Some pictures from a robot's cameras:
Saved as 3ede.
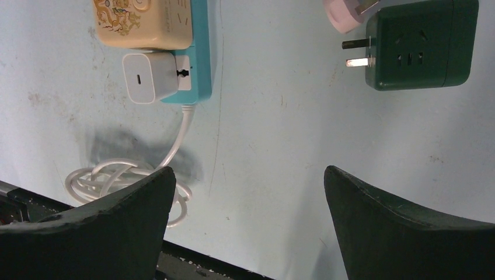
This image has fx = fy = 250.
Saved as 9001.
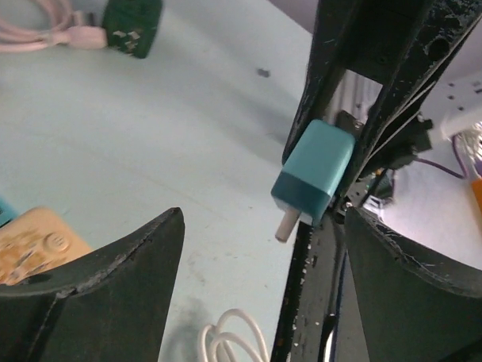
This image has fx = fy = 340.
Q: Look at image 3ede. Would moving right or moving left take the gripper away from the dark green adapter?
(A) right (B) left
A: B
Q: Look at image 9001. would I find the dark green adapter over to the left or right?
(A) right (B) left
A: B
